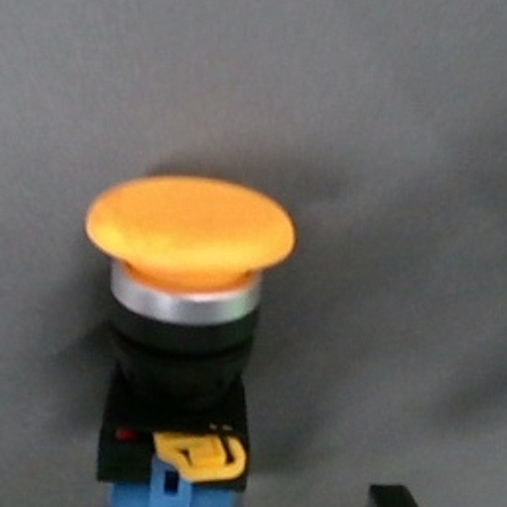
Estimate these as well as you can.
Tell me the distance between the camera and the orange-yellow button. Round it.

~5 inches

